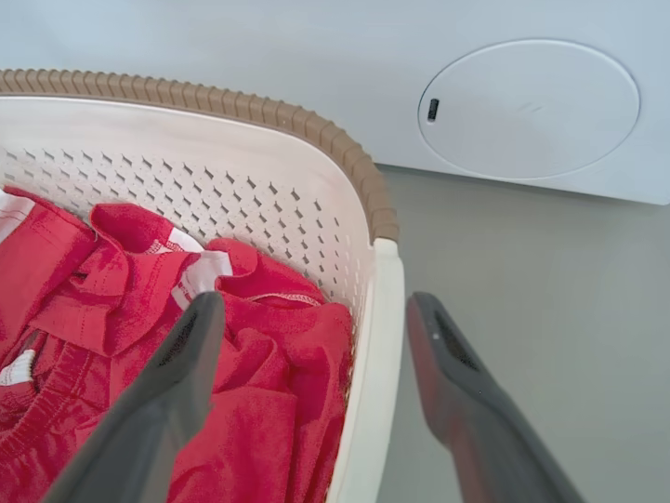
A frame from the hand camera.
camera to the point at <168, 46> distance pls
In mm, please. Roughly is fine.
246 millimetres
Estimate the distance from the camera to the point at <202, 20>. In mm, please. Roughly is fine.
228 millimetres
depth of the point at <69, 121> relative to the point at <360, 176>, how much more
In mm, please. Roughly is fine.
57 millimetres
